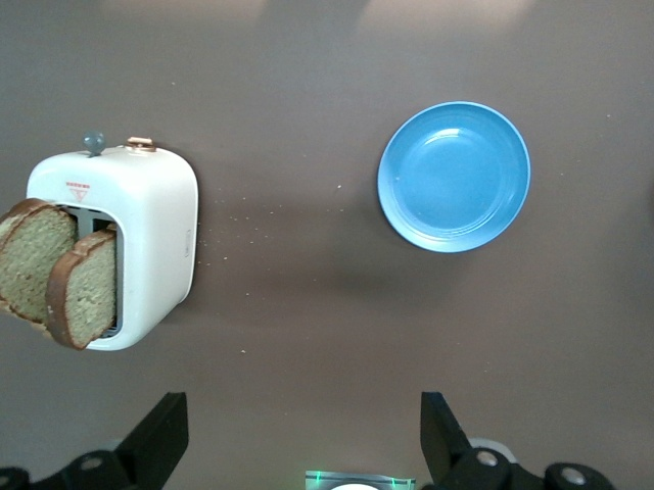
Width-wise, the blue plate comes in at 7.8 inches.
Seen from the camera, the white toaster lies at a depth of 16.0 inches.
